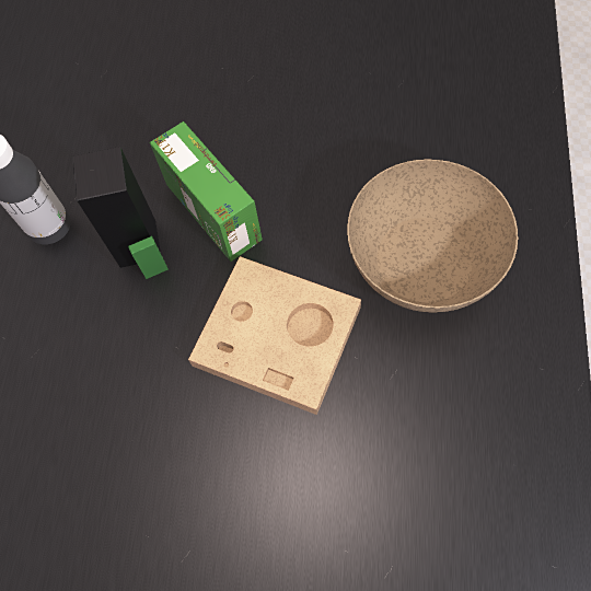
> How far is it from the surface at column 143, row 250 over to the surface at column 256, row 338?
134 mm
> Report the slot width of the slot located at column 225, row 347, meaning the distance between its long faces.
8 mm
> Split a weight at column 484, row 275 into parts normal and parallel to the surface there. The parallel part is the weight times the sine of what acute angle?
56°
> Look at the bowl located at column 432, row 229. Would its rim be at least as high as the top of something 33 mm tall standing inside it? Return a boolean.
true
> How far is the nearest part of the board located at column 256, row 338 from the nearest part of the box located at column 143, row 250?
67 mm
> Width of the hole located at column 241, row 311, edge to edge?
21 mm
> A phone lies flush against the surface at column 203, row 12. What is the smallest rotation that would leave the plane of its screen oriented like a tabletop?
0°
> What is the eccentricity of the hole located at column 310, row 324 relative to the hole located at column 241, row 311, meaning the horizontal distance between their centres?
66 mm
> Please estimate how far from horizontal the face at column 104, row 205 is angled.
90°
